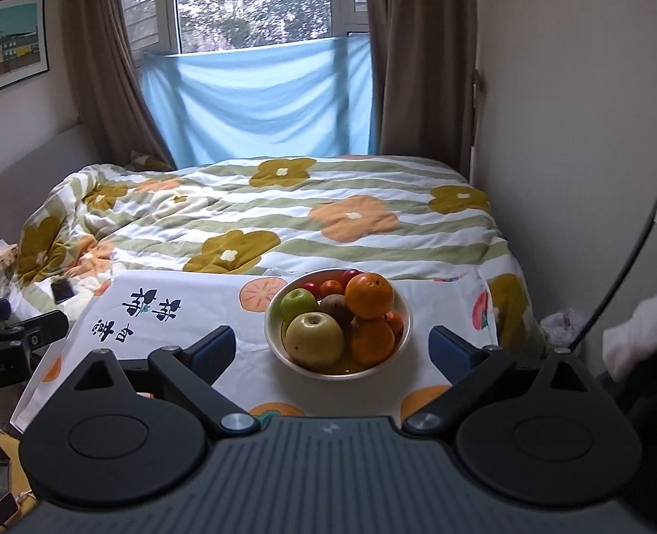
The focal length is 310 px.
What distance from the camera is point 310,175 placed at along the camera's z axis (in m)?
1.252

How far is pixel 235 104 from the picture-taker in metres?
1.509

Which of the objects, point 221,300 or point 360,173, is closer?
point 221,300

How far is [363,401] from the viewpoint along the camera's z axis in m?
0.359

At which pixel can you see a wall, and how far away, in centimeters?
(559, 120), 68.2 centimeters

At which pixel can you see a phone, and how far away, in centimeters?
(61, 291), 79.0 centimeters

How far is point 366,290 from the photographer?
0.376m

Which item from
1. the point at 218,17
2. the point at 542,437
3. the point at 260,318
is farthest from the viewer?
the point at 218,17

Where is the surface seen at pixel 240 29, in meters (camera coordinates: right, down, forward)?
(-0.460, -1.220, 1.256)

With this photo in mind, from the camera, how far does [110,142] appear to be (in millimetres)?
1480

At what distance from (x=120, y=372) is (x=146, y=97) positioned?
6.493 feet

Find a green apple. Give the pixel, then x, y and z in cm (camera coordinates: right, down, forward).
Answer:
[299, 303], at (-3.9, 4.8, 42.3)

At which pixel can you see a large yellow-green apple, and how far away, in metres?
(313,342), 0.363 metres

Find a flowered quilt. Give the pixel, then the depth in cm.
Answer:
(282, 213), 105.6 cm

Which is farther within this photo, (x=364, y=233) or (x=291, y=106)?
(x=291, y=106)

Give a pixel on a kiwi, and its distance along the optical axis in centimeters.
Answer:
(334, 306), 39.7 centimeters

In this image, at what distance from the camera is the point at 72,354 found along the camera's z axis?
1.303 feet

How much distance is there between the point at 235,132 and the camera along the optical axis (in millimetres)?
1603

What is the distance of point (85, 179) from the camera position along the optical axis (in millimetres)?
1031

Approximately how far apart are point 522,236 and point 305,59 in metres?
1.307

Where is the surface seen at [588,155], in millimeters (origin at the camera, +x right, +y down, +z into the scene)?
(686, -285, 589)

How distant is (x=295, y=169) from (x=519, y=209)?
916mm

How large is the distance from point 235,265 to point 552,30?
1.214 m
